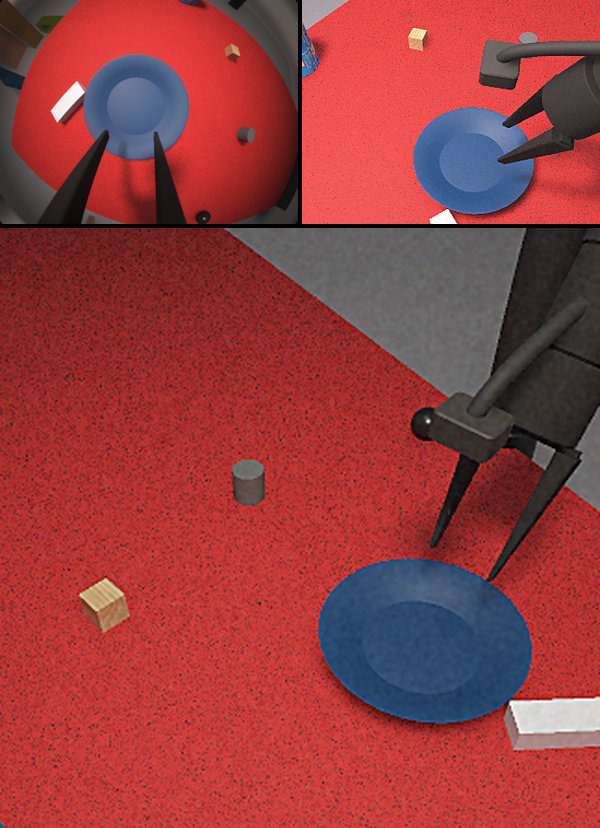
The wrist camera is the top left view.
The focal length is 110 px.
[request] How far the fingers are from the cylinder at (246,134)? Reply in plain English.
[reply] It measures 25.9 cm.
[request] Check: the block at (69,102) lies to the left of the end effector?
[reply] yes
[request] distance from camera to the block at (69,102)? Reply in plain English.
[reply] 17.4 cm.
